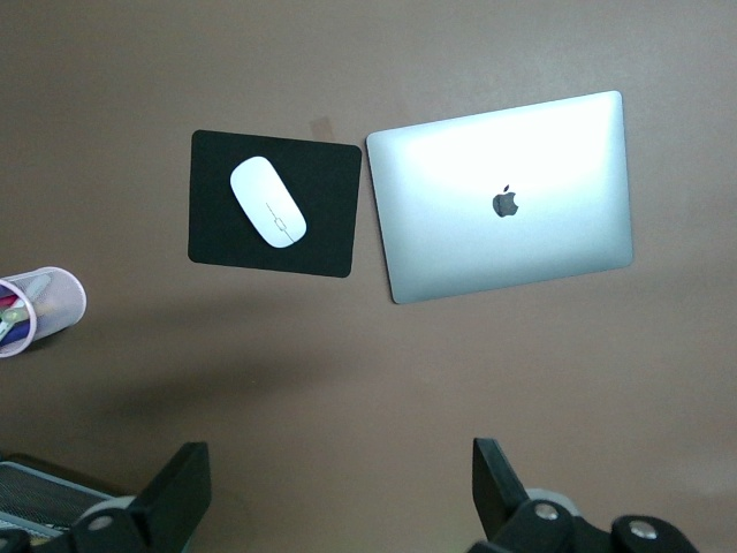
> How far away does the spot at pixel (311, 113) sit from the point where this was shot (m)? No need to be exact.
Looks like 0.53 meters.
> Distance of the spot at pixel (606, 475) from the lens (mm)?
611 millimeters.
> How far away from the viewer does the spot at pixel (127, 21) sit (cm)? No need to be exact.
Estimated at 51 centimeters.
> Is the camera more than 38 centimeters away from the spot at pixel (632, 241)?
yes
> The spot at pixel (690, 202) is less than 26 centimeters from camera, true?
no
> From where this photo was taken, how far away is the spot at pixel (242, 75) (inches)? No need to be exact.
21 inches, roughly.
